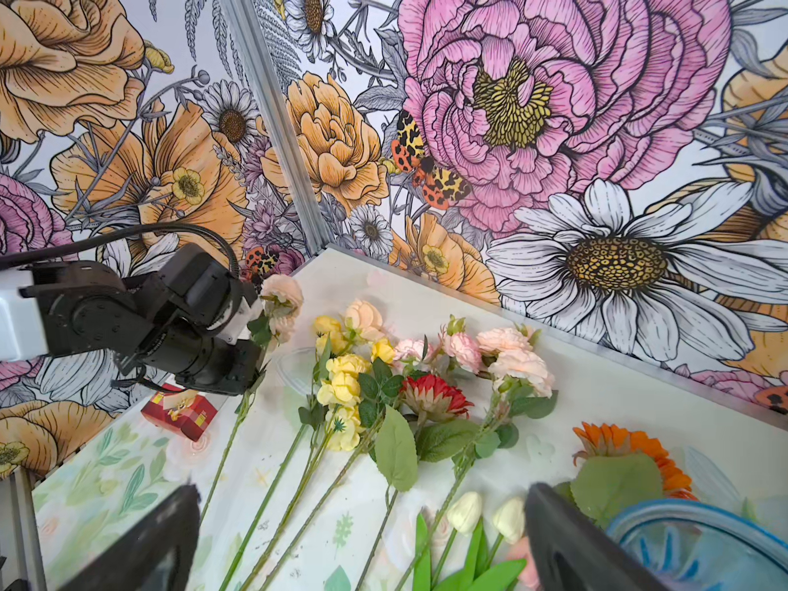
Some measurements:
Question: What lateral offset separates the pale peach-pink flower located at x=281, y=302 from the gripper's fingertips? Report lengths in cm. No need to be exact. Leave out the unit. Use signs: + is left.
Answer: 13

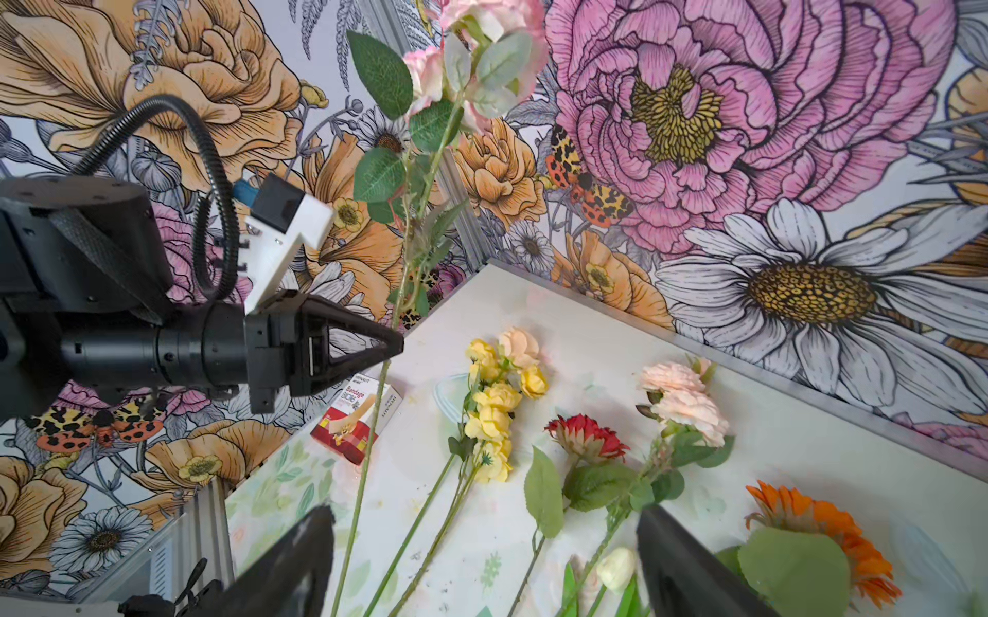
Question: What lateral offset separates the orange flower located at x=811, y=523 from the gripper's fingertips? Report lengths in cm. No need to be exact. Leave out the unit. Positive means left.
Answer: -28

